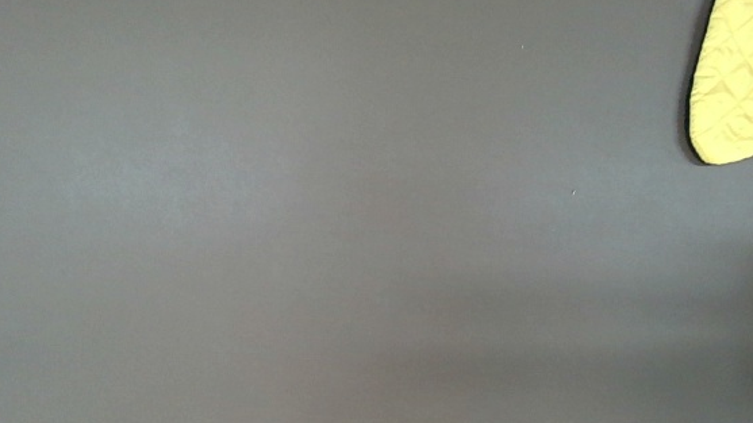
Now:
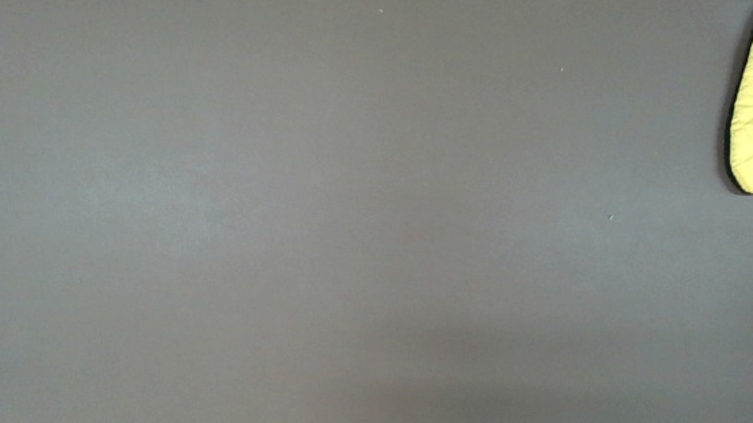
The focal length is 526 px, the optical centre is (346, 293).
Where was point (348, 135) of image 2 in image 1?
[313, 121]
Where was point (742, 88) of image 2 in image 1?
[701, 59]
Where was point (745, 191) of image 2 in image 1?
[705, 161]
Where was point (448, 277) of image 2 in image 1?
[416, 256]
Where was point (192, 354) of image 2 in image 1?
[173, 339]
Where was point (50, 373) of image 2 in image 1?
[39, 362]
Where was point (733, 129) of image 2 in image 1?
[692, 100]
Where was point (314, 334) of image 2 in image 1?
[289, 316]
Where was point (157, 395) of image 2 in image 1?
[142, 379]
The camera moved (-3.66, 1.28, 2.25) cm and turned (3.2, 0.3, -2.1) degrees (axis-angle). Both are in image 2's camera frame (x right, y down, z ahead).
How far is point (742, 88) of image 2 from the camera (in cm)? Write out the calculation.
Same point in image 1: (701, 59)
Lens distortion: small
With the camera's turn undone = (701, 59) rotated by (-3.2, -0.3, 2.1) degrees = (697, 107)
Parallax in x = 697 - 742 = -45 px
Pixels from centre = 697 - 346 = 351 px
Depth = (focal length * move right - pixels from centre * move ahead) / parallax = (526 * (-3.66) - 351 * 2.25) / (-45) = (-1925.16 - 789.75) / (-45) = -2714.91 / (-45) = 60.3 cm
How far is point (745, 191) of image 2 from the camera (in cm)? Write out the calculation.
Same point in image 1: (705, 161)
Lens distortion: small
With the camera's turn undone = (705, 161) rotated by (-3.2, -0.3, 2.1) degrees = (701, 205)
Parallax in x = 701 - 745 = -44 px
Pixels from centre = 701 - 346 = 355 px
Depth = (focal length * move right - pixels from centre * move ahead) / parallax = (526 * (-3.66) - 355 * 2.25) / (-44) = (-1925.16 - 798.75) / (-44) = -2723.91 / (-44) = 61.9 cm
